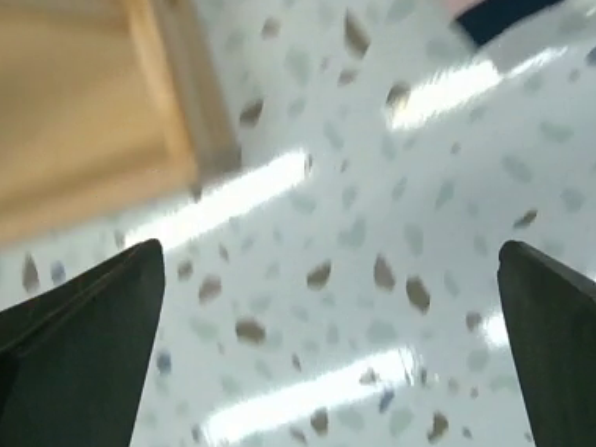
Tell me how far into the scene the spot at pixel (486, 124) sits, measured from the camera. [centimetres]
approx. 33.0 cm
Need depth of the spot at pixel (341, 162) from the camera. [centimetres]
approx. 36.3 cm
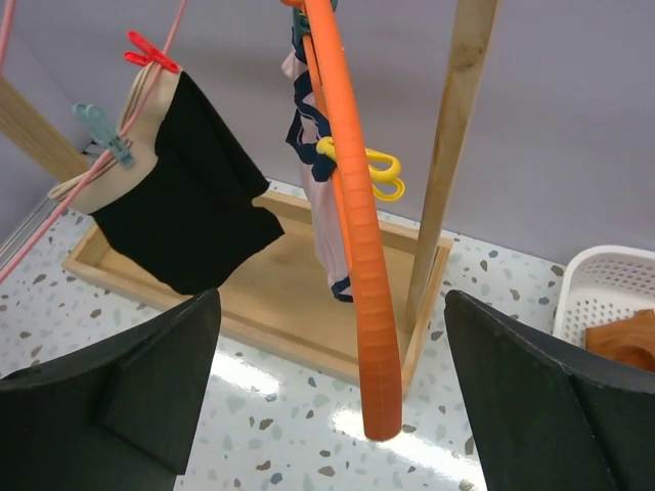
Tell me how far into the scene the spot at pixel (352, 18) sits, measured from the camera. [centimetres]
approx. 41.5 cm
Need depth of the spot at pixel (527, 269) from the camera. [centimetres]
approx. 62.2 cm
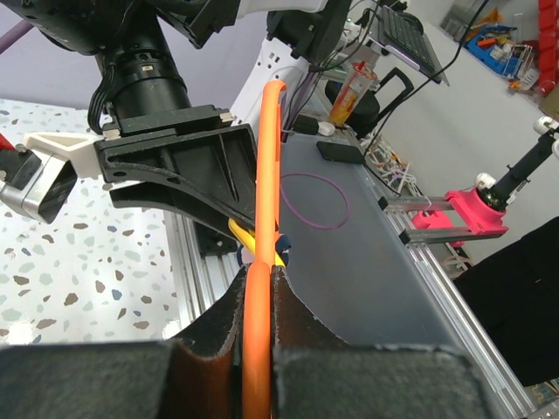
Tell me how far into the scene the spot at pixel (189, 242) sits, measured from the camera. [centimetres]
approx. 60.1 cm
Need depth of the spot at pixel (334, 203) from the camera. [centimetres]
approx. 83.6 cm
